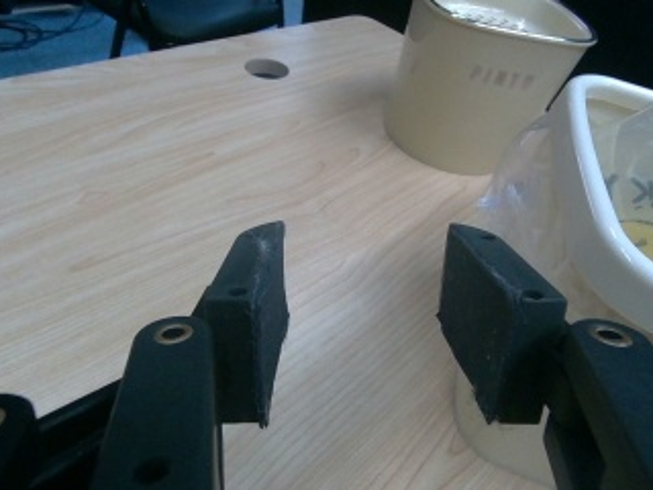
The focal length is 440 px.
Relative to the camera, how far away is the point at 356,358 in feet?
0.856

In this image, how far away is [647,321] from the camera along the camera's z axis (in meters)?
0.131

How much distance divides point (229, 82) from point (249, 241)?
41.2 cm

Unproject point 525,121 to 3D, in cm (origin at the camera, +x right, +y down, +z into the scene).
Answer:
(16.9, -10.5, 37.6)

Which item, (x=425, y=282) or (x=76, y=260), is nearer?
(x=76, y=260)

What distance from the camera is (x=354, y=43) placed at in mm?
581

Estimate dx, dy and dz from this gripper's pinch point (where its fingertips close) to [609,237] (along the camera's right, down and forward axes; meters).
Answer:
(0.080, -0.010, 0.026)

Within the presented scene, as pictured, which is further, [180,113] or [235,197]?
[180,113]

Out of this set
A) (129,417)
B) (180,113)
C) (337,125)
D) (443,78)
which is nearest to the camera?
(129,417)

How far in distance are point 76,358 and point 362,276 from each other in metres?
0.178

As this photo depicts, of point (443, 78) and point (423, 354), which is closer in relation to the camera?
point (423, 354)

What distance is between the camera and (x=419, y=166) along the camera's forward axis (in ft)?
1.340

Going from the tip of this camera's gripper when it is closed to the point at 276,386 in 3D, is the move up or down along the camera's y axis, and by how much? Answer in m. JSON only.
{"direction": "down", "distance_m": 0.070}

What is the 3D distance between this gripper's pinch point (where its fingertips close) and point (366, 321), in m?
0.172

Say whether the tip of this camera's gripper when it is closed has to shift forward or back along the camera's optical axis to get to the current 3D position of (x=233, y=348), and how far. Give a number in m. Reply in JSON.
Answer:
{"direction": "back", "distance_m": 0.036}

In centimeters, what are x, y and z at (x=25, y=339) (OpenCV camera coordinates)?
(-16.2, 5.1, 23.6)

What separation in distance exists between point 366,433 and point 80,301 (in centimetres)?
17.9

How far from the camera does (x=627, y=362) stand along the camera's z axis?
0.210 feet

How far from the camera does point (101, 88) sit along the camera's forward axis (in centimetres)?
41.6

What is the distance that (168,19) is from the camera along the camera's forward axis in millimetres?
940

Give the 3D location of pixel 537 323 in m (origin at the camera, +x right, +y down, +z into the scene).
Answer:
(0.036, 0.013, 0.075)

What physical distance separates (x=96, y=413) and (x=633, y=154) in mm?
280

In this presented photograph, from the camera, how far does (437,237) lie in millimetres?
344

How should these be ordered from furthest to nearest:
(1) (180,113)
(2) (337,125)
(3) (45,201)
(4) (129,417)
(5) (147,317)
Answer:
(2) (337,125)
(1) (180,113)
(3) (45,201)
(5) (147,317)
(4) (129,417)

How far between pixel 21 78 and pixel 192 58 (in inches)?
6.52

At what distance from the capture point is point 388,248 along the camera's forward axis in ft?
1.079

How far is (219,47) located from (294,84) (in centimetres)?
11.0
